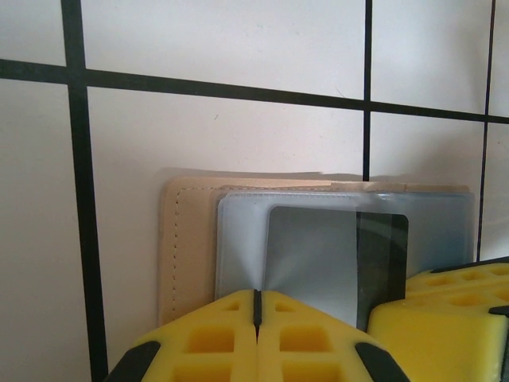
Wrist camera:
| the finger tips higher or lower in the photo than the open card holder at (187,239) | lower |
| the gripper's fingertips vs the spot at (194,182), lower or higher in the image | lower |
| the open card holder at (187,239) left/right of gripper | left |
